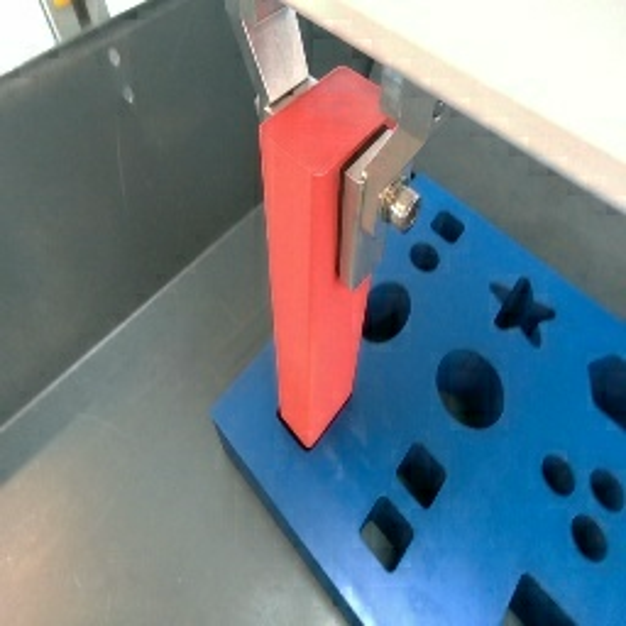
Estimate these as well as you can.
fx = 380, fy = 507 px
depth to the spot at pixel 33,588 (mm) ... 234
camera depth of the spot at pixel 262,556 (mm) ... 243
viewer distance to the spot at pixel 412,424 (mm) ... 230
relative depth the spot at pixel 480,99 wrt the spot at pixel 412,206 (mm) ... -38
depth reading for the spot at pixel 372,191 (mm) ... 110
